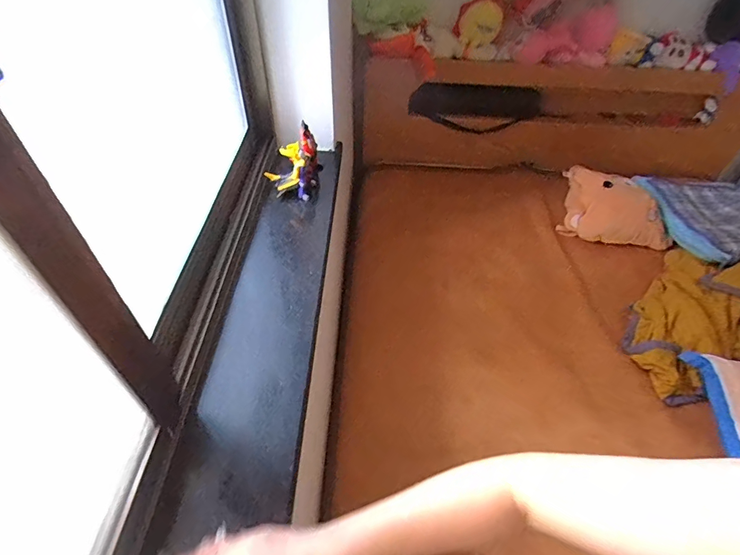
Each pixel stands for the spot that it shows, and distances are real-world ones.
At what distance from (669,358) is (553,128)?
3.603 feet

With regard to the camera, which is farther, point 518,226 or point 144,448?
point 518,226

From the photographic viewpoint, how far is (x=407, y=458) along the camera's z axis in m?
0.97

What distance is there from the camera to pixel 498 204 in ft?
4.94

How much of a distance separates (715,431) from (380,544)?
1.00m

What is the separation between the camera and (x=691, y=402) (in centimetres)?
103.9

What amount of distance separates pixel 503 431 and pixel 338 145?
2.690ft

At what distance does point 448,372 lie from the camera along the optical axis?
3.533ft

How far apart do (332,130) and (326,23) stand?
0.23 meters

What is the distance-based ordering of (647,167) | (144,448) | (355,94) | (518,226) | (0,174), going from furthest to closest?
(647,167), (355,94), (518,226), (144,448), (0,174)

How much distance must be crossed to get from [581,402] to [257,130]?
1045 millimetres

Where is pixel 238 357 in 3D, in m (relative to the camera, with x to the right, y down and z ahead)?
(-0.213, 0.129, 0.679)

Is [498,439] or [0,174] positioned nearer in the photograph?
[0,174]

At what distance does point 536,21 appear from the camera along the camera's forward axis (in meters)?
1.50

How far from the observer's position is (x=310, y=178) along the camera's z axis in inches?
37.36

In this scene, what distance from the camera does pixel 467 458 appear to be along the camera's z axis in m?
0.96

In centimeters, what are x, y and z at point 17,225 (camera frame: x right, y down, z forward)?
(-25.0, -3.7, 29.7)

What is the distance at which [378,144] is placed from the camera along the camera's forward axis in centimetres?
180.4

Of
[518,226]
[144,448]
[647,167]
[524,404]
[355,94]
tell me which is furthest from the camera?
[647,167]

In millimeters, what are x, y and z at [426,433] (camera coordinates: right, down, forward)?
(134, 368, 990)

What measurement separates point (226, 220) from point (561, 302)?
97.8 cm

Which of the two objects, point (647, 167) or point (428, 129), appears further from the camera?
point (647, 167)

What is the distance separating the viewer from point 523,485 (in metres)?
0.40
